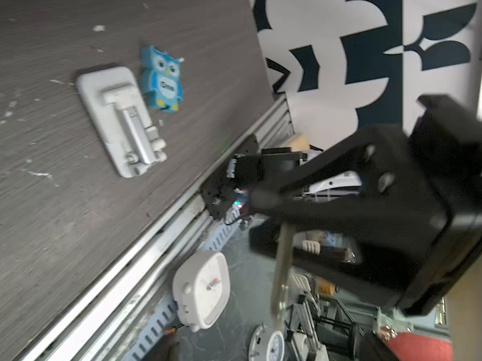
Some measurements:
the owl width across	49 mm.
